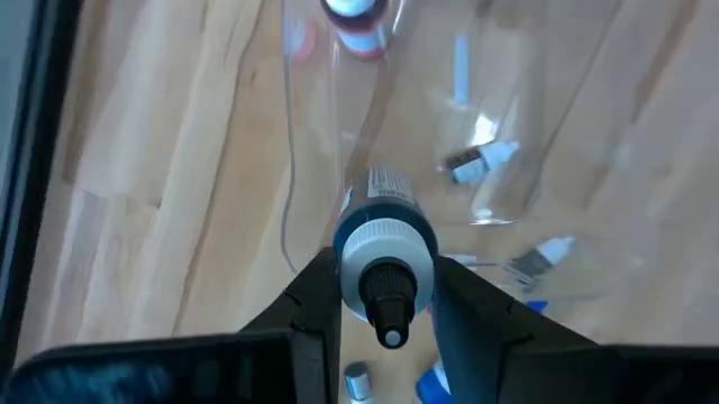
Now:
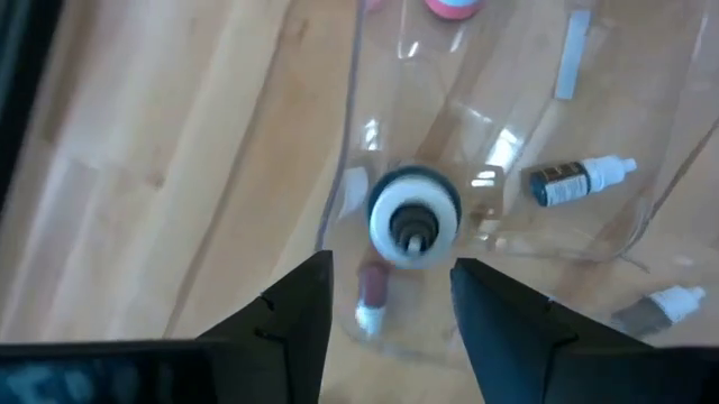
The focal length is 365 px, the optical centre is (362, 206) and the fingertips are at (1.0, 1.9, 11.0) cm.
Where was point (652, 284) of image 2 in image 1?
[541, 237]
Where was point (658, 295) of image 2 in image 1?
[542, 246]
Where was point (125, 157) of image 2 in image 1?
[128, 187]
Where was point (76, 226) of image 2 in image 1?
[96, 246]
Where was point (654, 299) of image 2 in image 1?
[539, 249]
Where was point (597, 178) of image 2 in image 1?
[491, 160]
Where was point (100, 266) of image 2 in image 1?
[119, 275]
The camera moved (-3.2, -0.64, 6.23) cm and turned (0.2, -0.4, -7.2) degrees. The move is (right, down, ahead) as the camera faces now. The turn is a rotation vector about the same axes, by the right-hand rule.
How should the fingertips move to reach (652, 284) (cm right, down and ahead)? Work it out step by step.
Match in image 1: (541, 237)
Lens distortion: small
Corrected for the turn = (541, 237) rotated by (-0.2, 0.4, 7.2) degrees = (539, 261)
Parallax in x = 539 − 652 = -113 px
Pixels from centre = 539 − 362 = 177 px
Depth = (focal length × move right − pixels from centre × move ahead) / parallax = (365 × (-3.2) − 177 × 6.23) / (-113) = (-1168 − 1102.71) / (-113) = -2270.71 / (-113) = 20.1 cm
Right of the camera ≈ 16.2 cm
Down from the camera ≈ 4.3 cm
From the fingertips = (right, down, depth) − fingertips = (16.2, 4.3, 20.1) − (1.0, 1.9, 11.0) = (15.2, 2.4, 9.1) cm
Between the fingers? no
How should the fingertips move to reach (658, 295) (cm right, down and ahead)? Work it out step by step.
Match in image 1: (542, 246)
Lens distortion: small
Corrected for the turn = (542, 246) rotated by (-0.2, 0.4, 7.2) degrees = (539, 270)
Parallax in x = 539 − 658 = -119 px
Pixels from centre = 539 − 362 = 177 px
Depth = (focal length × move right − pixels from centre × move ahead) / parallax = (365 × (-3.2) − 177 × 6.23) / (-119) = (-1168 − 1102.71) / (-119) = -2270.71 / (-119) = 19.1 cm
Right of the camera ≈ 15.7 cm
Down from the camera ≈ 4.7 cm
From the fingertips = (right, down, depth) − fingertips = (15.7, 4.7, 19.1) − (1.0, 1.9, 11.0) = (14.7, 2.8, 8.1) cm
Between the fingers? no
